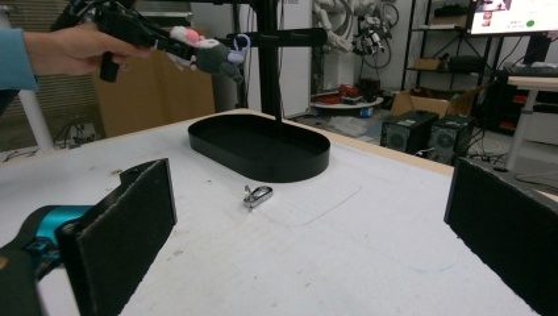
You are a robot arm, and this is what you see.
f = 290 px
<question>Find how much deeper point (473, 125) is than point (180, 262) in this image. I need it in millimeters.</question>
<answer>1390 mm</answer>
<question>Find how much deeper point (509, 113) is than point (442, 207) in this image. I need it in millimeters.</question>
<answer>1941 mm</answer>
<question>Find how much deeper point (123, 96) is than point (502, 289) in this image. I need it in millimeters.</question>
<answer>1551 mm</answer>
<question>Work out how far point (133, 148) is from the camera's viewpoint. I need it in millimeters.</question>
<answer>541 mm</answer>
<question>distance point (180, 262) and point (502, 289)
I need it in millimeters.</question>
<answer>271 mm</answer>
